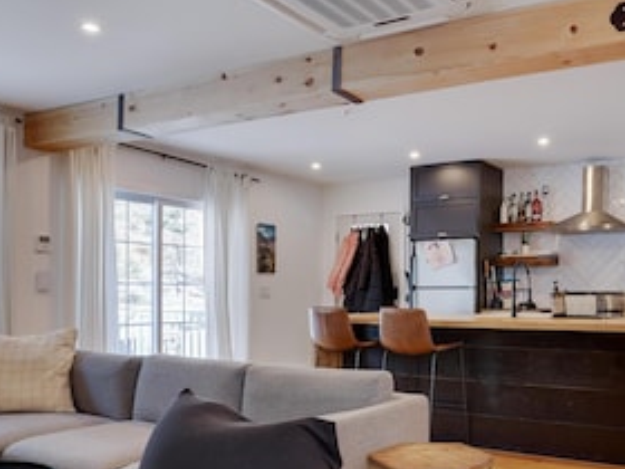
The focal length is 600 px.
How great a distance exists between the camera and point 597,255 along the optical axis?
5.76 m

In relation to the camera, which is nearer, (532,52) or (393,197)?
(532,52)

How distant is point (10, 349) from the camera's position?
392 cm

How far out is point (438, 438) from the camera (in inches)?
173

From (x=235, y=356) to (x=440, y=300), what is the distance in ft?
7.51

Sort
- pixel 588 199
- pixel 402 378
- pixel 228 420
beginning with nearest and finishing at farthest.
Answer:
pixel 228 420
pixel 402 378
pixel 588 199

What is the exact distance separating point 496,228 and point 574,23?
3.76 m

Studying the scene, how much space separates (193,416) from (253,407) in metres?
1.18

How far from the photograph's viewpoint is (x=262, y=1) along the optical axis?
2.97 metres

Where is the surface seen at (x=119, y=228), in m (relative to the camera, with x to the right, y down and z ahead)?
(-1.68, -0.01, 6.12)

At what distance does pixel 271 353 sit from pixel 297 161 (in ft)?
7.41

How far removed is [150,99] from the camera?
462 centimetres

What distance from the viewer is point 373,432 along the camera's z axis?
236cm

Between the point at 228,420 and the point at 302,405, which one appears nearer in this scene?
the point at 228,420

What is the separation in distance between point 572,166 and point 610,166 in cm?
41

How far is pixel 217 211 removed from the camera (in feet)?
22.0

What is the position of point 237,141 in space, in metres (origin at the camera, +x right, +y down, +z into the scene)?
(-0.62, -0.83, 6.02)

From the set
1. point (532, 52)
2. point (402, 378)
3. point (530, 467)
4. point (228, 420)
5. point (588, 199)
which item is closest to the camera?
point (228, 420)

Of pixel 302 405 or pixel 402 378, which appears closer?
pixel 302 405

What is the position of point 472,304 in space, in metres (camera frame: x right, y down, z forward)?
(1.69, 0.74, 6.09)

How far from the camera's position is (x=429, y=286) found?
6.54 metres

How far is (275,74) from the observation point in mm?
3864

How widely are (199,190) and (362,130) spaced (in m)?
2.10
